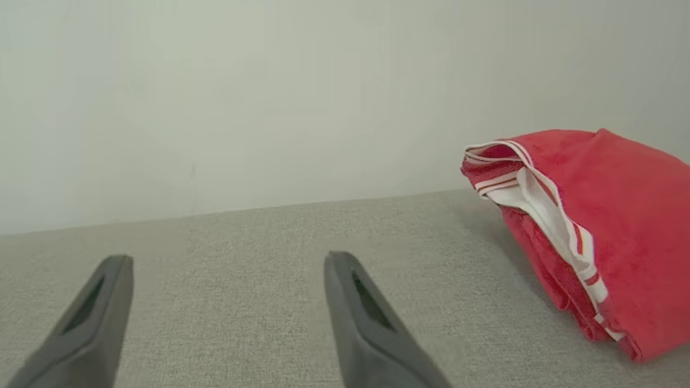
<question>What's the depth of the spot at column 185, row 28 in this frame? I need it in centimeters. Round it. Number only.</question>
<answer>56</answer>
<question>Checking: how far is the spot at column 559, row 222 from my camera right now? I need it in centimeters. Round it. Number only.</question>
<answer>32</answer>
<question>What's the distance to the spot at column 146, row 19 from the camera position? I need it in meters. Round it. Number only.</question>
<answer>0.55</answer>
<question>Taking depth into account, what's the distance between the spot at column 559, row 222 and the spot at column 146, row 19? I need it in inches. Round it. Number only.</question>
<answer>19</answer>
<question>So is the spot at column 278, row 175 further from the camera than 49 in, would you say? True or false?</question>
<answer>false</answer>
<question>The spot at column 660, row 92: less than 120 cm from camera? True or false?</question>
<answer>true</answer>
